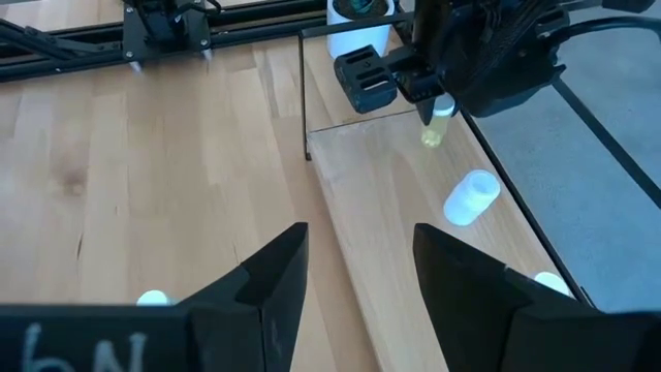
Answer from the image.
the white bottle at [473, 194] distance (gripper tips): 23 centimeters
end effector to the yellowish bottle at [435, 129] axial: 25 centimeters
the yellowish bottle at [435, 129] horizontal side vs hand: Right
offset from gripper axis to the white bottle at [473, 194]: 12 centimeters right; 6 centimeters down
